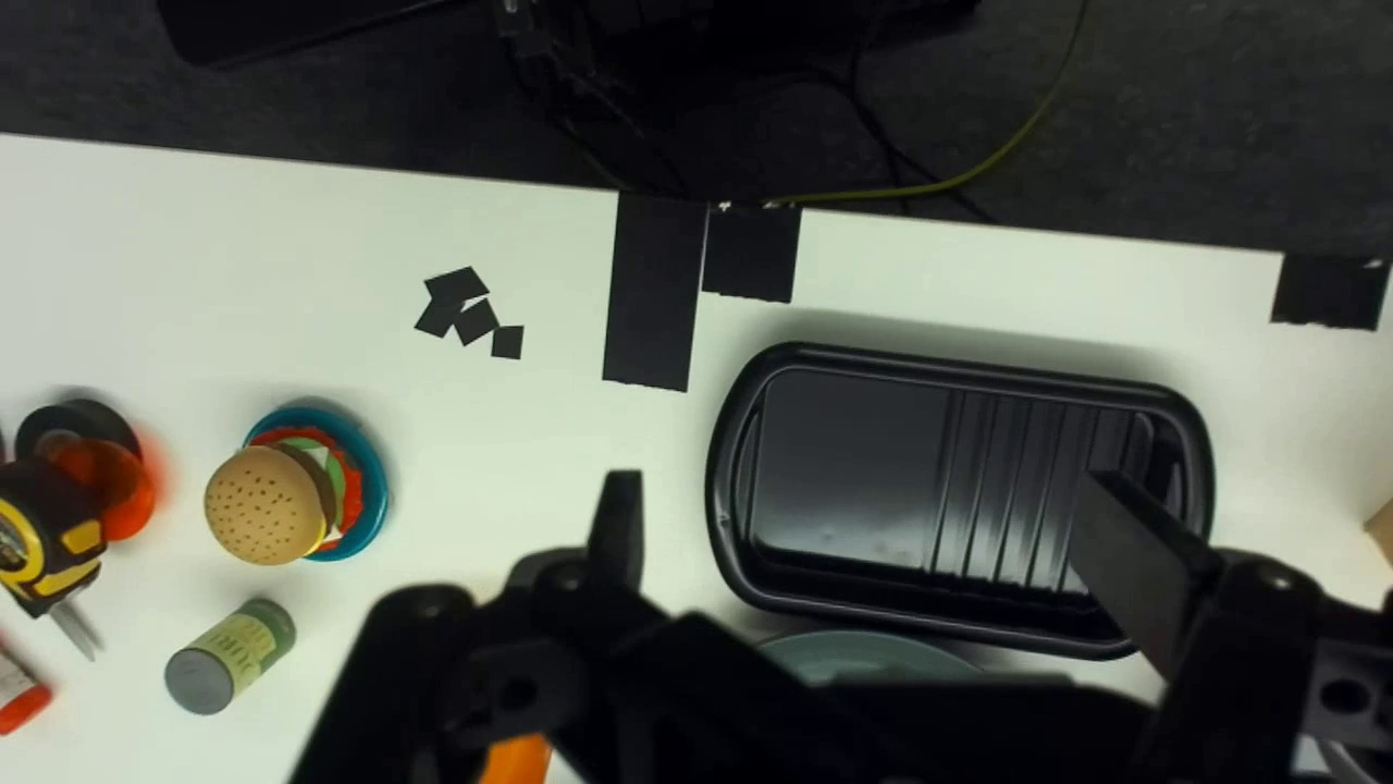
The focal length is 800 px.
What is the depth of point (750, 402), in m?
0.42
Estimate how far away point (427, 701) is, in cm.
9.1
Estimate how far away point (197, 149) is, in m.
1.30
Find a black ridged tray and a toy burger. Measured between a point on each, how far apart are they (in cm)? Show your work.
Black ridged tray: at (848, 468), depth ~ 44.6 cm
Toy burger: at (268, 505), depth ~ 43.2 cm
Difference in the image plane ~ 31.7 cm
Depth difference = 44.6 - 43.2 = 1.4 cm
Straight-line distance = sqrt(difference in the image plane**2 + depth difference**2) = sqrt(31.7**2 + 1.4**2) = 31.7 cm
